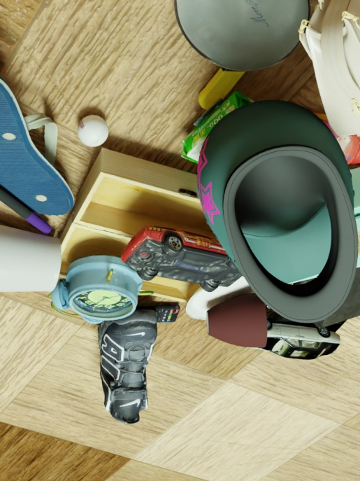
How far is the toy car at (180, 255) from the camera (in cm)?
90.9
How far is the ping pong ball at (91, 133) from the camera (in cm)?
82.9
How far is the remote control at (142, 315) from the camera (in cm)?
108.9
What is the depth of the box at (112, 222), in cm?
94.6
